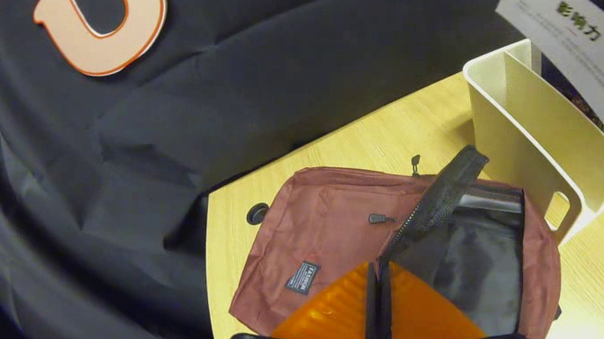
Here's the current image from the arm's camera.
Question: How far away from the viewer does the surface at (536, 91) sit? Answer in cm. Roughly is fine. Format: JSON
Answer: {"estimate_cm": 27}

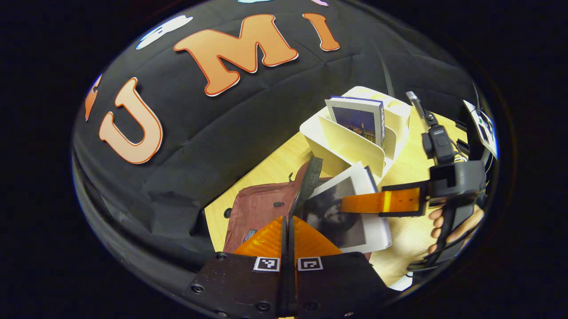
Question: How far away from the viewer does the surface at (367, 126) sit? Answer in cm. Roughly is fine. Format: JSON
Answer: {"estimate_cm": 32}

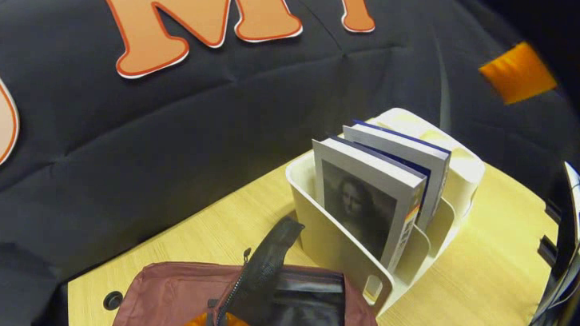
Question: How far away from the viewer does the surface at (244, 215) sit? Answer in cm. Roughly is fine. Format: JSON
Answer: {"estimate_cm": 57}

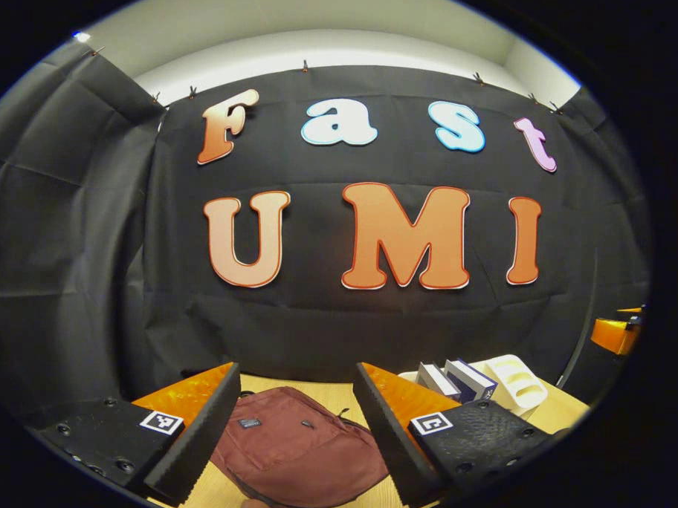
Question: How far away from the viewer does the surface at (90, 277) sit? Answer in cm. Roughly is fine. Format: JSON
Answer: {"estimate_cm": 44}

